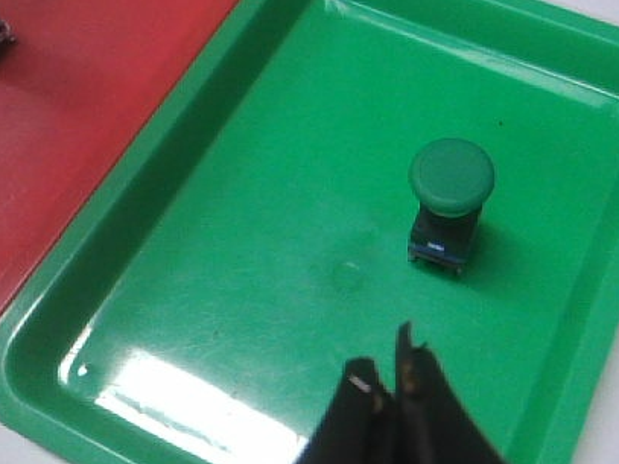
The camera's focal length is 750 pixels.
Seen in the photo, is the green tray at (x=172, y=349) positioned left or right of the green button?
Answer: Left.
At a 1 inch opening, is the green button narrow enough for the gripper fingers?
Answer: No.
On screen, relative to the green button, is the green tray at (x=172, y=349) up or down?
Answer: Down.
